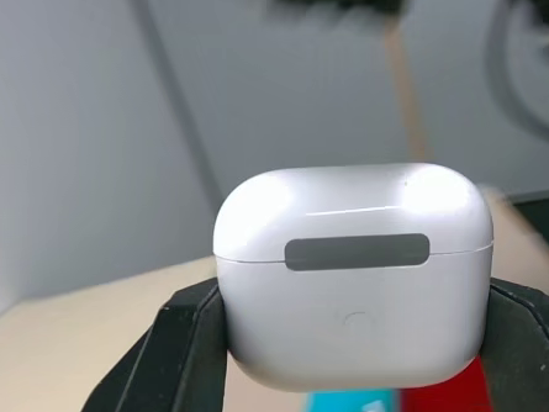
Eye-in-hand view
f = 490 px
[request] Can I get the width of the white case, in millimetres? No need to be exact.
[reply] 49
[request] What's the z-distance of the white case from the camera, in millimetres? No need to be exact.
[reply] 87
